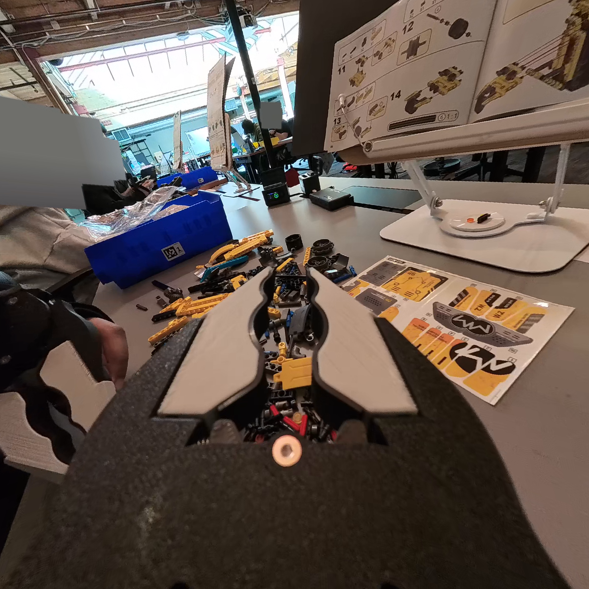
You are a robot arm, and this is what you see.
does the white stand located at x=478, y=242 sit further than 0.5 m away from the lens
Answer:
No.
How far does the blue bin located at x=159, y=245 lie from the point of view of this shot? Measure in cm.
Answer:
It's roughly 51.9 cm from the lens.
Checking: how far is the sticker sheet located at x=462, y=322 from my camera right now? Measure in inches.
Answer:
It's about 9.0 in away.
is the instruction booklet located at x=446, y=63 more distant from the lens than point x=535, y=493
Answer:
Yes.
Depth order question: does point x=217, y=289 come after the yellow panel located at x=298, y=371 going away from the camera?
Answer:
Yes.
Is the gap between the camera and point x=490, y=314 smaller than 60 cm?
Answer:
Yes.
